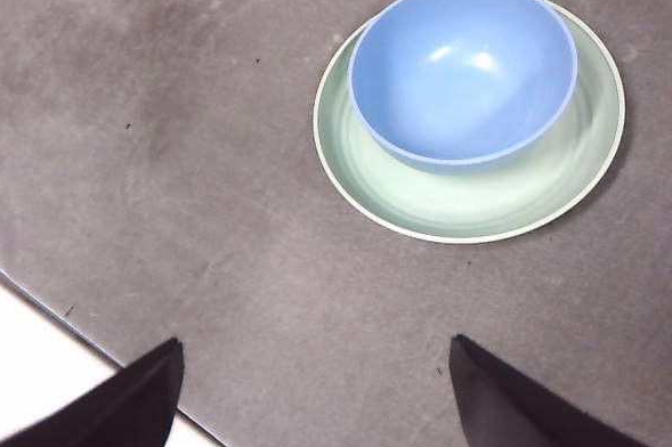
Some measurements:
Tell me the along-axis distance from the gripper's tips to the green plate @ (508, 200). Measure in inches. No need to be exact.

~9 in

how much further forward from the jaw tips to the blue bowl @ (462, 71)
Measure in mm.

~298 mm

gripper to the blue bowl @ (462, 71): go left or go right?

right

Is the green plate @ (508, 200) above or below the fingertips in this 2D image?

above

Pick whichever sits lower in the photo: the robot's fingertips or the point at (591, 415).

the point at (591, 415)

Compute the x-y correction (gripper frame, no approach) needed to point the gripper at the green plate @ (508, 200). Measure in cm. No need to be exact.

13 cm right; 3 cm down

